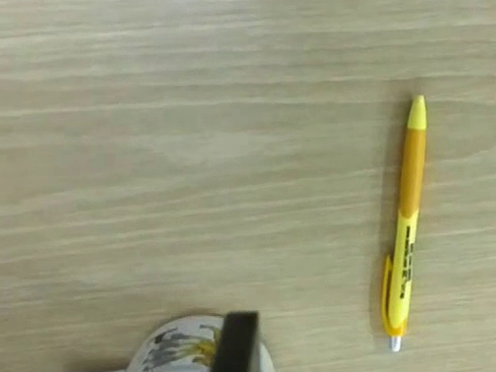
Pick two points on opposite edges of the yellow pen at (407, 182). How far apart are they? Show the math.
Physical size ≈ 13.2 cm
Opposite edges: (391, 343), (416, 95)
Size in the image = √((416 - 391)² + (343 - 95)²) = 249 px
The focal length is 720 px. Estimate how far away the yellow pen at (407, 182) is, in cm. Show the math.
Depth = focal length × physical size / size in the image = 720 × 13.2 / 249 = 38.2 cm
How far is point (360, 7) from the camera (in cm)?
33.0
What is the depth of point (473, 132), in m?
0.358
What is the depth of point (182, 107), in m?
0.342
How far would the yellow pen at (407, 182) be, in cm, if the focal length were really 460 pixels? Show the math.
Depth = focal length × physical size / size in the image = 460 × 13.2 / 249 = 24.4 cm
